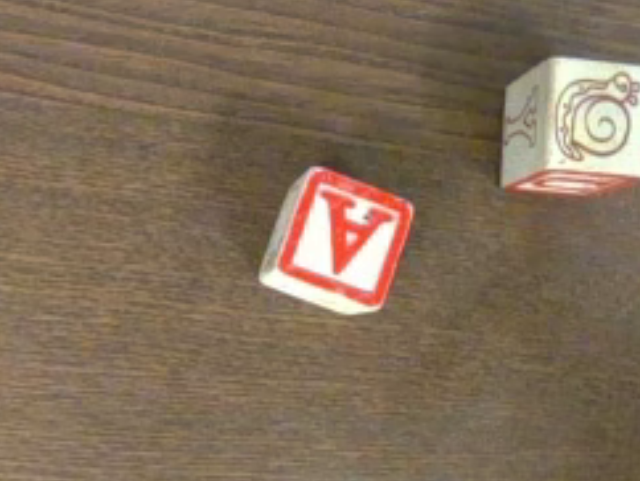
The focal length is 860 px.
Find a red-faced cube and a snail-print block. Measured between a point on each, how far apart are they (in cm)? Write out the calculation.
Red-faced cube: pixel (342, 231), depth ~ 22.4 cm
Snail-print block: pixel (577, 104), depth ~ 23.2 cm
Gap in the image plane ~ 7.4 cm
Depth gap = 23.2 - 22.4 = 0.8 cm
Straight-line distance = sqrt(gap in the image plane**2 + depth gap**2) = sqrt(7.4**2 + 0.8**2) = 7.4 cm
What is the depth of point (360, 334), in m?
0.257
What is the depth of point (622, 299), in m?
0.269
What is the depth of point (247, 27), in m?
0.252
